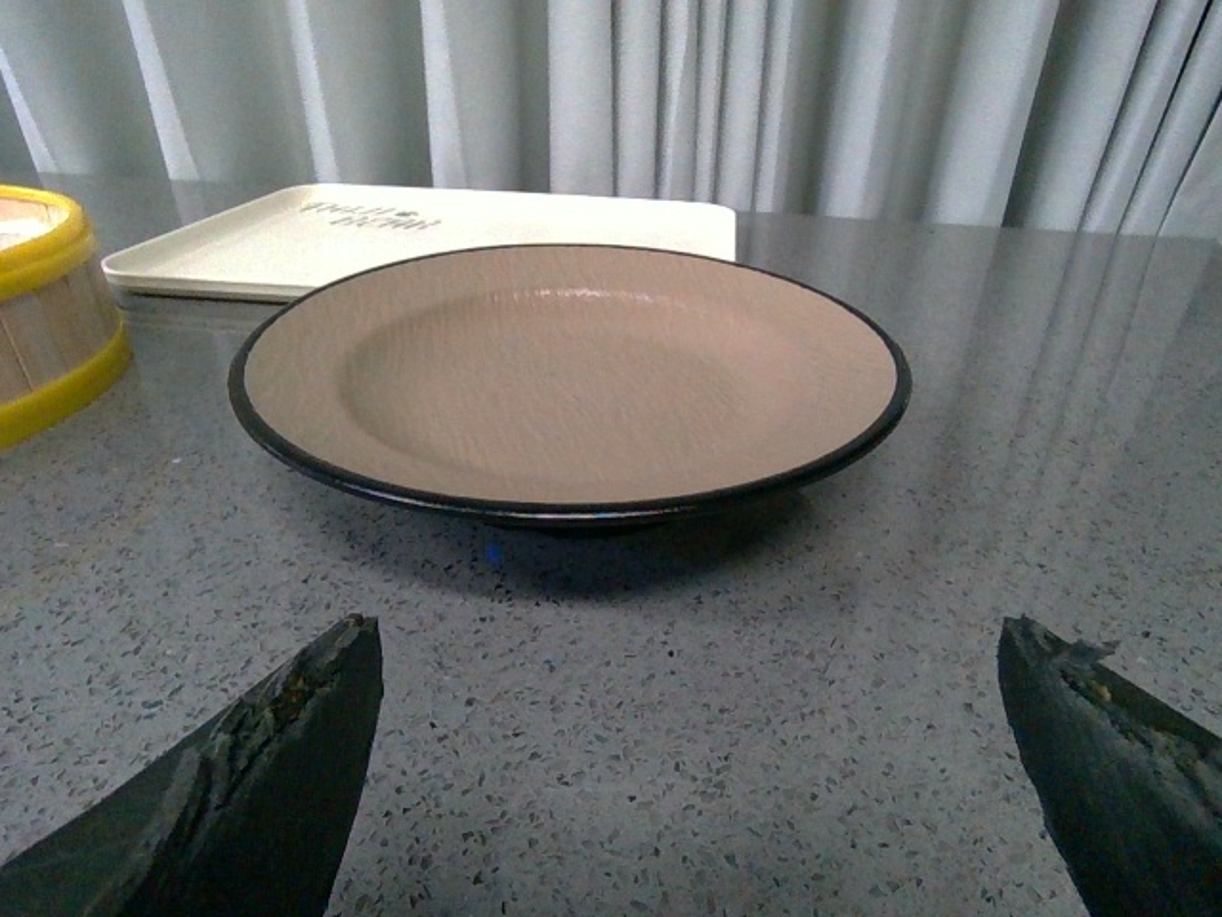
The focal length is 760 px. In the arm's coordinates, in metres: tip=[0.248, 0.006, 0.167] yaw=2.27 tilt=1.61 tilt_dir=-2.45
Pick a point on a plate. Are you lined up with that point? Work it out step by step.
Plate: at (548, 386)
Where the gripper would land if it went straight down: below the image
Error right in the image ~ -0.033 m
Error up in the image ~ 0.199 m
Image right, in the arm's axes = (cos(yaw), sin(yaw)) = (cos(2.27), sin(2.27)) = (-0.644, 0.765)
Image up, in the arm's axes = (-sin(yaw), cos(yaw)) = (-0.765, -0.644)
Move = error right * image right + error up * image up = -0.033 * (-0.644, 0.765) + 0.199 * (-0.765, -0.644) = (-0.131, -0.153) m
Target = tip + move = (0.248, 0.006) + (-0.131, -0.153) = (0.117, -0.147) m
Length of the move = sqrt((-0.131)**2 + (-0.153)**2) = 0.201 m
Lined up (within 0.02 m)? 0.201 >= 0.02, so no
